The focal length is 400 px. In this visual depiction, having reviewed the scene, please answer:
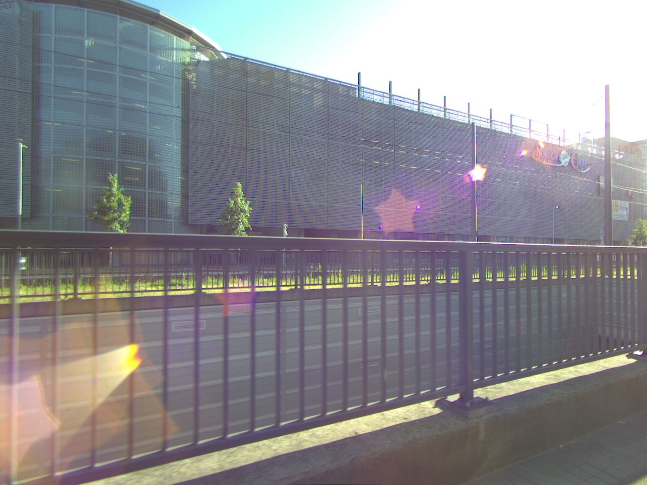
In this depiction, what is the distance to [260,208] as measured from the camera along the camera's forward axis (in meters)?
47.0

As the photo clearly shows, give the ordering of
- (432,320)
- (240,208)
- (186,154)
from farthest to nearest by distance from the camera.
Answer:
(186,154) → (240,208) → (432,320)

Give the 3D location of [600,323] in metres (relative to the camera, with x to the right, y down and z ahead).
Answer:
(2.48, 0.69, 3.46)

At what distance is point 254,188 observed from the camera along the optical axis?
46794 mm

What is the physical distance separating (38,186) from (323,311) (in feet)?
125

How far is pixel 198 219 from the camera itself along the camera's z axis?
43771 millimetres

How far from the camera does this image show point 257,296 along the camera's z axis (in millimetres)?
10010

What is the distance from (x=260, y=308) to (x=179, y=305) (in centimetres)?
190

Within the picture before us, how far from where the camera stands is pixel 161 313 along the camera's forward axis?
8.89 m

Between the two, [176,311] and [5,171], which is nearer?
[176,311]

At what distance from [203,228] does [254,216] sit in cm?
586

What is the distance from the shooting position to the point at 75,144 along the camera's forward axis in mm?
38237

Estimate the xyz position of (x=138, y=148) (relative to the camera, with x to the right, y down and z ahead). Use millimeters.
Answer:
(-18338, -8986, 40369)

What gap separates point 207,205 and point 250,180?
232 inches

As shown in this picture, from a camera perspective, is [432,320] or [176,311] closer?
[176,311]

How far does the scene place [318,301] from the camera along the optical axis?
35.1 ft

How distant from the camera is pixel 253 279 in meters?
18.0

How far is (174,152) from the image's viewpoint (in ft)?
141

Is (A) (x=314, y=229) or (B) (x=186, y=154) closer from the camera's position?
(B) (x=186, y=154)

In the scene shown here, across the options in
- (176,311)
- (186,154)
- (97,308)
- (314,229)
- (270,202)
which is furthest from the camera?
(314,229)

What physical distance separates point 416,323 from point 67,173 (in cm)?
3804

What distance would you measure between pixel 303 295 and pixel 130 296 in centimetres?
407

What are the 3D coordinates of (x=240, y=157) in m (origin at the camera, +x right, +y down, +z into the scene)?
(-9.50, -9.32, 46.14)
